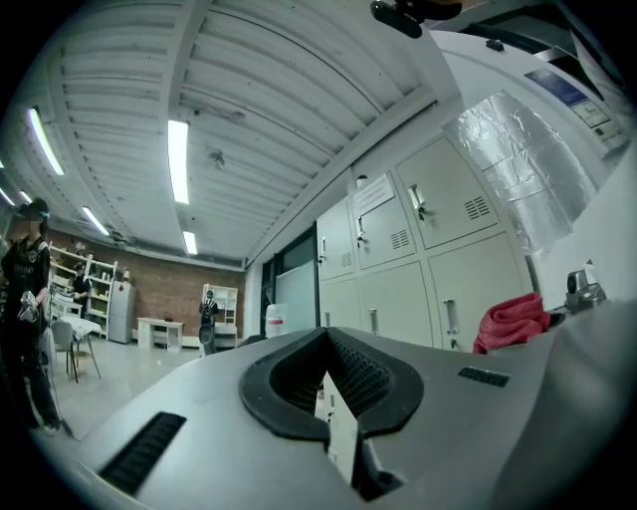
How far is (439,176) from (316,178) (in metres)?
1.73

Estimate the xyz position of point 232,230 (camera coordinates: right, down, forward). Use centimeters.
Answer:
(-205.8, -54.4, 311.8)

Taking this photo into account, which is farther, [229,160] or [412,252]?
[229,160]

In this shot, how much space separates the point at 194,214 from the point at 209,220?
32.8 centimetres

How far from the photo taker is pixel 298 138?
1.39 m

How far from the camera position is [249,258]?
445.1cm

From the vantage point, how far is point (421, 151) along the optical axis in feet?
1.65

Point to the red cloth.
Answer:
[511, 322]

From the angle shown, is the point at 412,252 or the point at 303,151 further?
the point at 303,151

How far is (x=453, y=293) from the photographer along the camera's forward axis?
36.6cm

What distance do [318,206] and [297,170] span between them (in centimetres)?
58.5

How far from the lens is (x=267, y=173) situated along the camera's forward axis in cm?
180.3

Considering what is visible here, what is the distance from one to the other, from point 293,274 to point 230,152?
2.20 metres

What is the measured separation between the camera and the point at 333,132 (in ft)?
4.40

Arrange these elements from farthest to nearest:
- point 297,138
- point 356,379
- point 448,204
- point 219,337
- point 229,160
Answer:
point 219,337 → point 229,160 → point 297,138 → point 448,204 → point 356,379

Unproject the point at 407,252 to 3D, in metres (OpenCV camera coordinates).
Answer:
(0.313, -0.007, 0.514)

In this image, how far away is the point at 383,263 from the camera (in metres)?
0.59

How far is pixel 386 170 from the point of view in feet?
2.10
